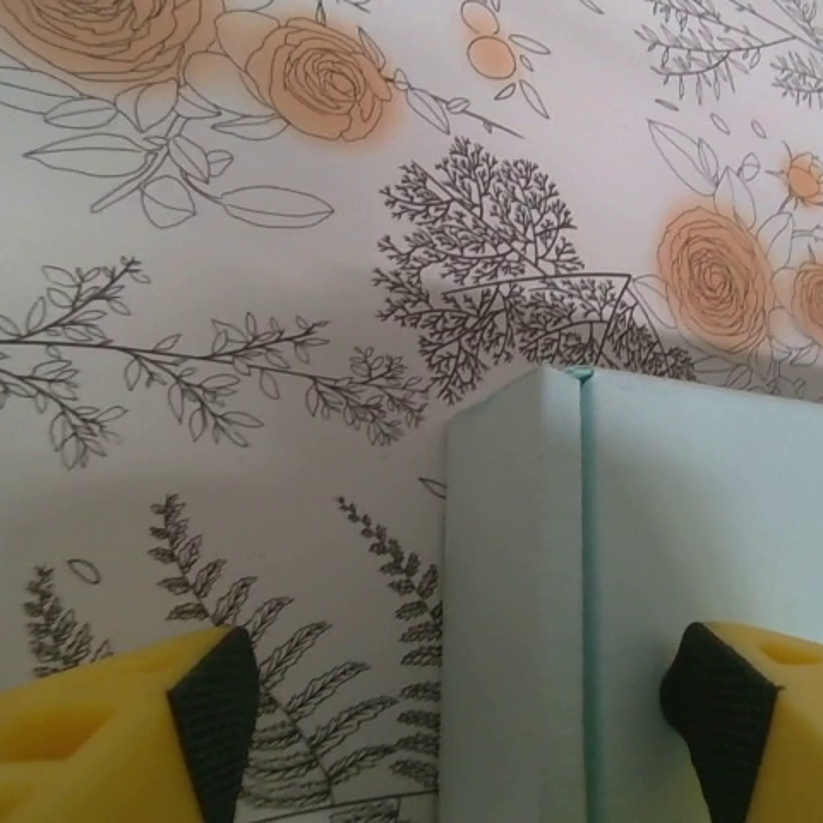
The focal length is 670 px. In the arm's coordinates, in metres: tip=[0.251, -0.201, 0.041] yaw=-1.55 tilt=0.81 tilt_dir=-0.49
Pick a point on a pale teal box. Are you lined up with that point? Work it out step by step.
Pale teal box: at (624, 506)
Going straight down, the gripper lands at: (400, 639)
Error right in the image ≈ 0.019 m
Error up in the image ≈ 0.021 m
Image right, in the arm's axes = (cos(yaw), sin(yaw)) = (cos(-1.55), sin(-1.55)) = (0.021, -1.000)
Image up, in the arm's axes = (-sin(yaw), cos(yaw)) = (1.000, 0.021)
Move = error right · image right + error up · image up = 0.019 · (0.021, -1.000) + 0.021 · (1.000, 0.021) = (0.021, -0.019) m
Goal = tip + move = (0.251, -0.201) + (0.021, -0.019) = (0.272, -0.220) m
Length of the move = √(0.021² + (-0.019)²) = 0.028 m
Lined up (within 0.02 m)? 0.028 ≥ 0.02, so no
